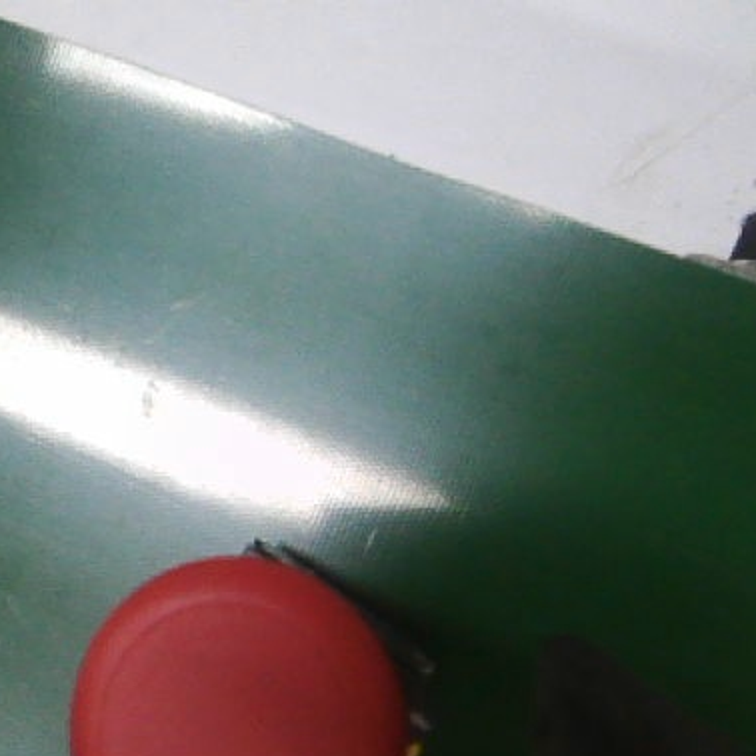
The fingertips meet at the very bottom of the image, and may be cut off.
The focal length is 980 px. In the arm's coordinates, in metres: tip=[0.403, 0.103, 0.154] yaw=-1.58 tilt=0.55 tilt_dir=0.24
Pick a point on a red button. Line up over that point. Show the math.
Red button: pixel (239, 709)
Where the gripper would land: (268, 727)
Gap right in the picture ≈ -0.004 m
Gap up in the picture ≈ 0.002 m
Picture right, in the arm's axes = (cos(yaw), sin(yaw)) = (cos(-1.58), sin(-1.58)) = (-0.009, -1.000)
Picture up, in the arm's axes = (-sin(yaw), cos(yaw)) = (1.000, -0.009)
Move = gap right * picture right + gap up * picture up = -0.004 * (-0.009, -1.000) + 0.002 * (1.000, -0.009) = (0.002, 0.004) m
Target = tip + move = (0.403, 0.103) + (0.002, 0.004) = (0.405, 0.107) m
Distance to move = sqrt(0.002^2 + 0.004^2) = 0.004 m
Lined up before the move (within 0.02 m)? 0.004 < 0.02, so yes
